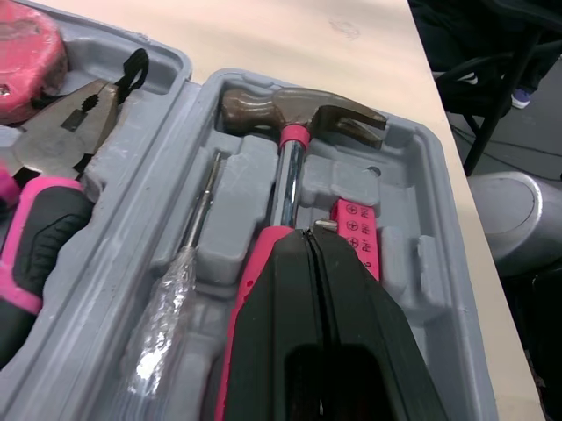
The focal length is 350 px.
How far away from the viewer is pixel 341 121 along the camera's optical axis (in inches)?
6.49

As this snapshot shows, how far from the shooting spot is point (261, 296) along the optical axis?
2.70 inches

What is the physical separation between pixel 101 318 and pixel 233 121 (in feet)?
0.324

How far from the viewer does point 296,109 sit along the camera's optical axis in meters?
0.161

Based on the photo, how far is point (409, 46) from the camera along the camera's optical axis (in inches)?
10.03

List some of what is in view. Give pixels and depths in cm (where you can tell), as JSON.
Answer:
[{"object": "pink bit holder", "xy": [357, 231], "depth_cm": 13.2}, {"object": "clear-handled screwdriver", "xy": [189, 264]}, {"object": "hammer", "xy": [299, 113], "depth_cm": 16.0}]

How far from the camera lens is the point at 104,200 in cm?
11.6

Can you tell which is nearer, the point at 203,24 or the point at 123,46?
the point at 123,46

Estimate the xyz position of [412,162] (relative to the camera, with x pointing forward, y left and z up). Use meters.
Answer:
(0.169, -0.065, 0.024)

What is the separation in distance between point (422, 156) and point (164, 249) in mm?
129

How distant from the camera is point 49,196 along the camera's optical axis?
0.111 metres

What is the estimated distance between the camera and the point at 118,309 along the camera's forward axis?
0.313 feet

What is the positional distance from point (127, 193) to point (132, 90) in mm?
59

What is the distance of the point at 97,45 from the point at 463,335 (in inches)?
7.75

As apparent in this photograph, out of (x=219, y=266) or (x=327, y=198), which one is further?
(x=327, y=198)

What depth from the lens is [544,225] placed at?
0.837 feet

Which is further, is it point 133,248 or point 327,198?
point 327,198

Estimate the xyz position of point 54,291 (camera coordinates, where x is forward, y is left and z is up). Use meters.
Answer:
(0.097, 0.062, -0.022)
